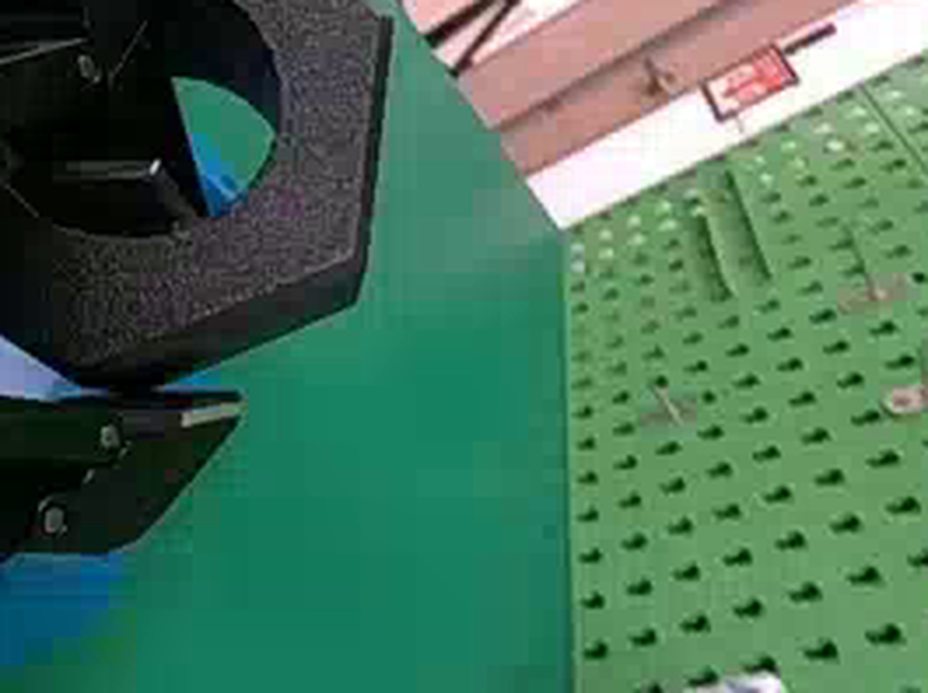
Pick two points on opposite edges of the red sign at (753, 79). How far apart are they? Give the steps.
Real size ~ 17.4 cm
Edge pixels: (707, 106), (790, 59)
Apparent size = sqrt((790 - 707)**2 + (106 - 59)**2) = 95 px
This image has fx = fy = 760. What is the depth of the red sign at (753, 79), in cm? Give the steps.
Depth = focal length * real size / apparent size = 760 * 17.4 / 95 = 139.2 cm
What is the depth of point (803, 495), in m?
0.692
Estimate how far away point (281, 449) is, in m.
0.493
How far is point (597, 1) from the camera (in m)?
1.947
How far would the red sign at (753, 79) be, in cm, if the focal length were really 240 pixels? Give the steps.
Depth = focal length * real size / apparent size = 240 * 17.4 / 95 = 44.0 cm
